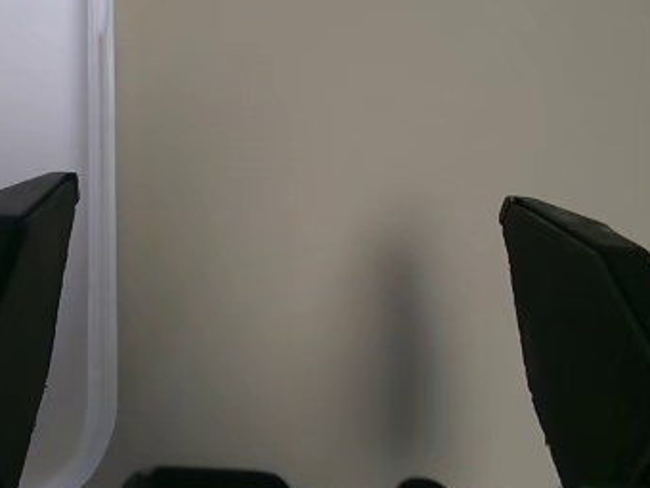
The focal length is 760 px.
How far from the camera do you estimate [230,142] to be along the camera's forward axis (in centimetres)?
15.2

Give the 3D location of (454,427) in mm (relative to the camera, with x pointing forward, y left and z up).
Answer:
(146, -23, -34)

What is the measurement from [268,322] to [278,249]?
0.014 meters

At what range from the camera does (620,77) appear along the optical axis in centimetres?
17.6

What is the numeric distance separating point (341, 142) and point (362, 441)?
5.8 centimetres

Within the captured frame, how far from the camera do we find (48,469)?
131 millimetres

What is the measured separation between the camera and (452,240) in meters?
0.155

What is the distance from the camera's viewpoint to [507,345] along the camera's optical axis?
0.153 m

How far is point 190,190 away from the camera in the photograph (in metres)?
0.148

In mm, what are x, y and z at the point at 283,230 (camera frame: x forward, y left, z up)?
(149, 8, 3)

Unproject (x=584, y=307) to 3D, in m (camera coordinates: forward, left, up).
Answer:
(0.101, -0.033, -0.008)

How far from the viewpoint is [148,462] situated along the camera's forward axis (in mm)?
134

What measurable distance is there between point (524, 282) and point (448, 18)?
0.247 ft

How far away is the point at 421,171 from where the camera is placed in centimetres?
15.7

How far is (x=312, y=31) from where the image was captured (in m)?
0.162

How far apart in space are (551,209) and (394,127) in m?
0.051

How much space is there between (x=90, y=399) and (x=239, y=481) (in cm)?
7.6

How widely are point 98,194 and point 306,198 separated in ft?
0.134
